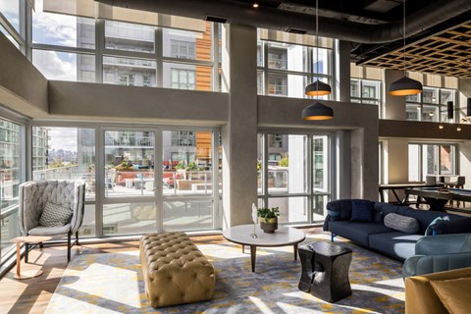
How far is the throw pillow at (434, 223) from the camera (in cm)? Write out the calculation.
Opposite edges: (446, 215), (426, 235)
Real span ~ 39.1 cm
Apparent span = sqrt((446 - 426)**2 + (235 - 215)**2) = 28 px
Focal length ~ 320 px
Distance from the camera = focal length * real span / apparent span = 320 * 39.1 / 28 = 446.9 cm
